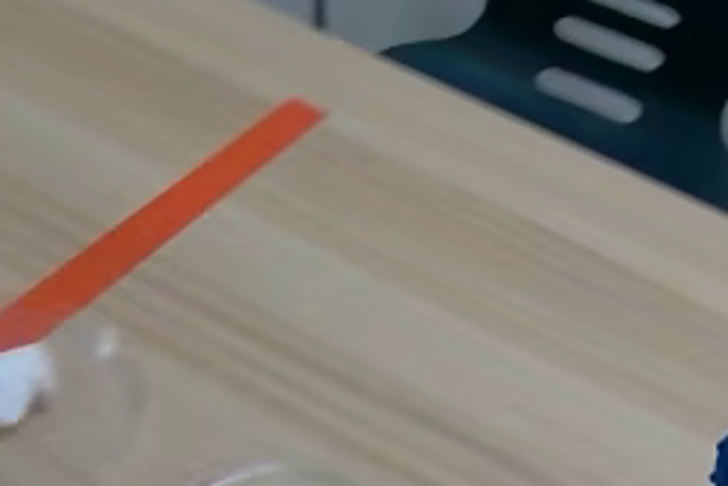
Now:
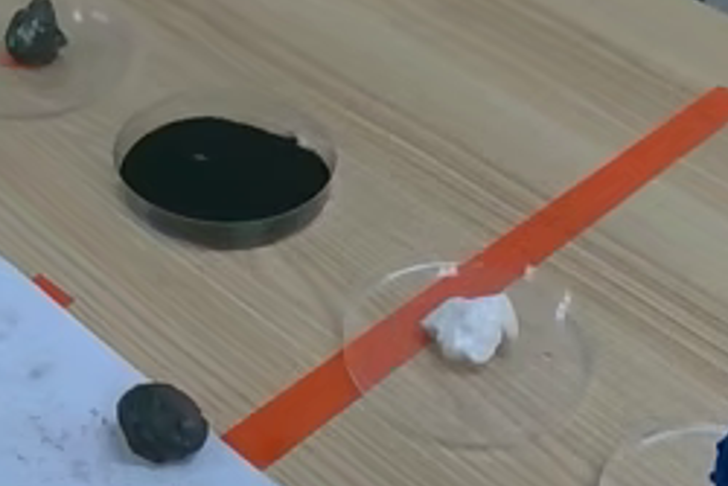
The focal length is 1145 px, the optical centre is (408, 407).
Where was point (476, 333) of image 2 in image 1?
[3, 391]
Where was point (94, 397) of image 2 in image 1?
out of view
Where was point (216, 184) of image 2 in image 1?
out of view
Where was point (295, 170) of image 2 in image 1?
out of view
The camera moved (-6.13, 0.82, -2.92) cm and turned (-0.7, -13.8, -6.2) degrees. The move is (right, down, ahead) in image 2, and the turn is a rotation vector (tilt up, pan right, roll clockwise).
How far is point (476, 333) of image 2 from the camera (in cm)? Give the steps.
Same point in image 1: (3, 391)
Lens distortion: small
Without the rotation = (3, 391) rotated by (0.7, 13.8, 6.2) degrees = (298, 351)
Parallax in x = 298 − 476 = -178 px
Pixels from centre = 298 − 408 = -110 px
Depth = (focal length × move right − pixels from centre × move ahead) ÷ parallax = (1145 × (-6.13) − (-110) × (-2.92)) ÷ (-178) = (-7018.85 − 321.2) ÷ (-178) = -7340.05 ÷ (-178) = 41.2 cm
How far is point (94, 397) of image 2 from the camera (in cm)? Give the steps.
Same point in image 1: out of view, so can't triangulate
Depth ≈ 38.2 cm
